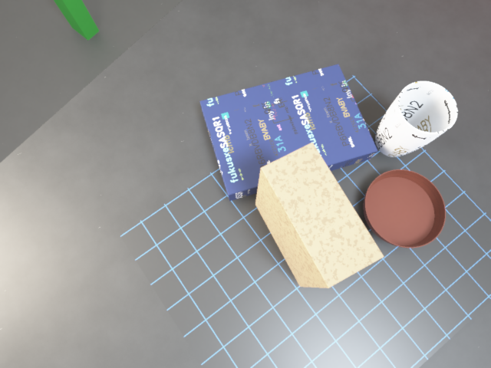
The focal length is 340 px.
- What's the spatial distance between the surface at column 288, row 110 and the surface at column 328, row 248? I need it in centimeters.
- about 23.5 centimeters
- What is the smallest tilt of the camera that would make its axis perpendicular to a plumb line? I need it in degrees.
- about 73 deg
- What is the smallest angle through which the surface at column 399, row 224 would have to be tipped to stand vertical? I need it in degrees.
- about 90 deg
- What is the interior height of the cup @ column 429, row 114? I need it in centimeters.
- about 9.4 centimeters
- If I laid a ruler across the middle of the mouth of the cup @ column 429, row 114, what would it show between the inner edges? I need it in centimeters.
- about 6.6 centimeters
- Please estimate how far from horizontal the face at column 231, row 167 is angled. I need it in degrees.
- about 0 deg
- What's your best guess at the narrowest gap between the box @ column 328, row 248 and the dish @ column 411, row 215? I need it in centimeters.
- about 6.0 centimeters
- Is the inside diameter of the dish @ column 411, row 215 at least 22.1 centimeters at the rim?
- no
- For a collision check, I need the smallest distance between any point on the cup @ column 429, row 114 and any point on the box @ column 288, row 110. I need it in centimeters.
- about 1.2 centimeters
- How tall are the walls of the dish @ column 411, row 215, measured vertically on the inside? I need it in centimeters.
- about 1.8 centimeters
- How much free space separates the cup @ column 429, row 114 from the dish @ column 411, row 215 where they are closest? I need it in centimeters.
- about 2.1 centimeters
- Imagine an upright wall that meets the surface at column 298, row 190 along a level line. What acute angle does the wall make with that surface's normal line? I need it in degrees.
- about 0 deg
